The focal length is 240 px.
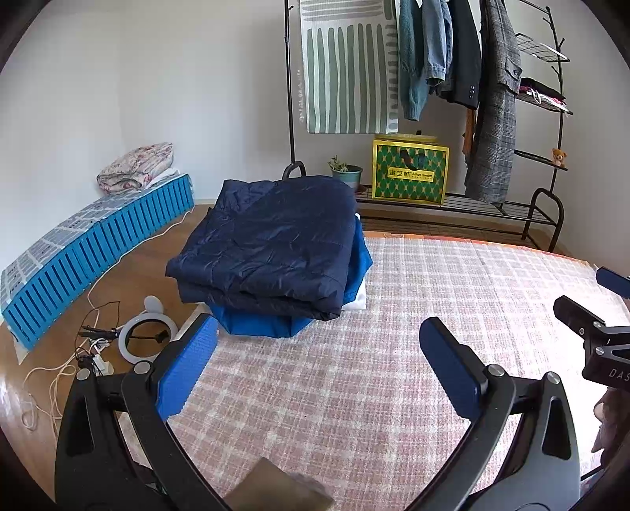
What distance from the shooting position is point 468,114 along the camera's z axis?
75.4 cm

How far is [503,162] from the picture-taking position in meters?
0.733

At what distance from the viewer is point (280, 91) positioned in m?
1.273

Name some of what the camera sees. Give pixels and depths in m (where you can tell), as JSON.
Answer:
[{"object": "folded dark navy padded jacket", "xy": [272, 239], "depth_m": 0.358}, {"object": "blue slatted crate", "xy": [98, 251]}, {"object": "pink checked bed cover", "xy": [393, 353], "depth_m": 0.318}, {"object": "bright blue garment", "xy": [259, 324], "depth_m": 0.342}, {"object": "ring light", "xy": [145, 337]}]

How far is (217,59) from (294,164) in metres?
1.090

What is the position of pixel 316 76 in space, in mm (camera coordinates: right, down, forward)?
(2, -772, 878)

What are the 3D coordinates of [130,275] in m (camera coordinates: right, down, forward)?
(-1.034, 0.140, 1.058)

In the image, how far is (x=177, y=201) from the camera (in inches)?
66.91

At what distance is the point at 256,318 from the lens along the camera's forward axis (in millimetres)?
344

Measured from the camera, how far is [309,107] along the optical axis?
0.960 m

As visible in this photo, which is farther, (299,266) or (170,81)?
(170,81)

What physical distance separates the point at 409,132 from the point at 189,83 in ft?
5.289

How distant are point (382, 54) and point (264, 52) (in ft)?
2.767

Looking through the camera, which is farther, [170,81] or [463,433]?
[170,81]

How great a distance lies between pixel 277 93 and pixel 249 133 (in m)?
0.340

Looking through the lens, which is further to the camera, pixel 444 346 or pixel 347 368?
pixel 347 368

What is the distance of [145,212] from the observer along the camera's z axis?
1398 millimetres

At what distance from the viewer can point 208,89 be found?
1.344 metres
